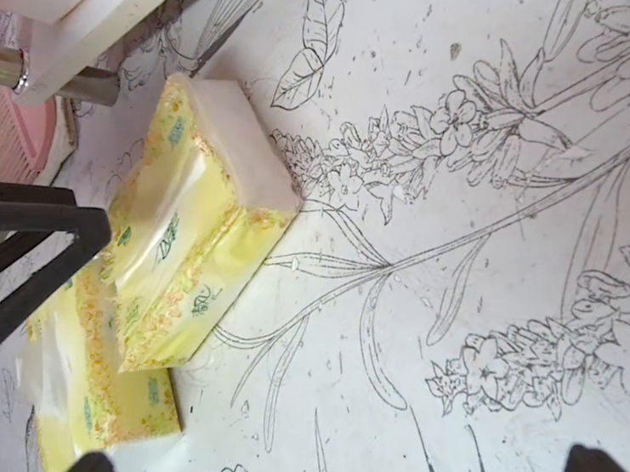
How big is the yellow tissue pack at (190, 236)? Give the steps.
Actual size: about 14.3 cm
Edge pixels: (129, 369), (250, 109)
Size in the image = sqrt((250 - 129)^2 + (369 - 109)^2) = 287 px
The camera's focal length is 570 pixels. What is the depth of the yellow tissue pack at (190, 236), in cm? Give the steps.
Depth = focal length * actual size / size in the image = 570 * 14.3 / 287 = 28.4 cm
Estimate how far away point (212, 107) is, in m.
0.29
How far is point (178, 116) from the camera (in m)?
0.30
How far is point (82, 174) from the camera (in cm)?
47.2
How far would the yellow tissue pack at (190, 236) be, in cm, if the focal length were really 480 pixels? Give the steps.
Depth = focal length * actual size / size in the image = 480 * 14.3 / 287 = 23.9 cm
